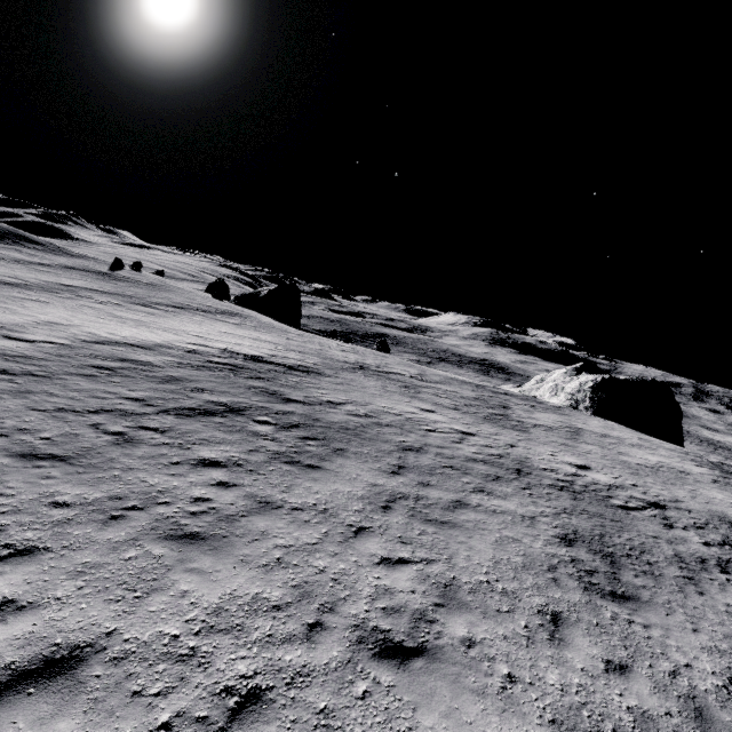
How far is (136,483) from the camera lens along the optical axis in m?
7.79

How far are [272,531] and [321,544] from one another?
1035mm

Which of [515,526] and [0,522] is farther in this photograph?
[515,526]

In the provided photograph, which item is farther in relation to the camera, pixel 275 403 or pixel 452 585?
pixel 275 403

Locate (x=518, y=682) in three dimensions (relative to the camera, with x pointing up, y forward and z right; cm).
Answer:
(-475, 550, 229)

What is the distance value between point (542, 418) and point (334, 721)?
25754mm

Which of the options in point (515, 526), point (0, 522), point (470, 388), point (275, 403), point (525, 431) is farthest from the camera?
point (470, 388)

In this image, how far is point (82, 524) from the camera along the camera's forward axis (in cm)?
632

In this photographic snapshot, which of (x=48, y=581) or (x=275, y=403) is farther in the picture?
(x=275, y=403)

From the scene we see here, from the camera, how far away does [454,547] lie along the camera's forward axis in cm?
851

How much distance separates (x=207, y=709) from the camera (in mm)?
4137

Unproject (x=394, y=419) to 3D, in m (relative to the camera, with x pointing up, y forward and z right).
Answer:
(-2.52, 17.34, 1.33)

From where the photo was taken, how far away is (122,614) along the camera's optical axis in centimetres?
496

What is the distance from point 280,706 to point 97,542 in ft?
13.0

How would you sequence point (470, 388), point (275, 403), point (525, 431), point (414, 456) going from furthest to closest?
1. point (470, 388)
2. point (525, 431)
3. point (275, 403)
4. point (414, 456)

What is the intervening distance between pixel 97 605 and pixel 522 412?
2640 centimetres

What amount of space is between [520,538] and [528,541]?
202 millimetres

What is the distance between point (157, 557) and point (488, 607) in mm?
5976

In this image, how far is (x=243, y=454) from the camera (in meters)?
10.2

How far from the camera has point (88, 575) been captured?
5406mm

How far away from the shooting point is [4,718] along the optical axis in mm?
3631

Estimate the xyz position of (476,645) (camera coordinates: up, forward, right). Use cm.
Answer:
(-455, 595, 180)

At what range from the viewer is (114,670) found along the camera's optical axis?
14.1ft
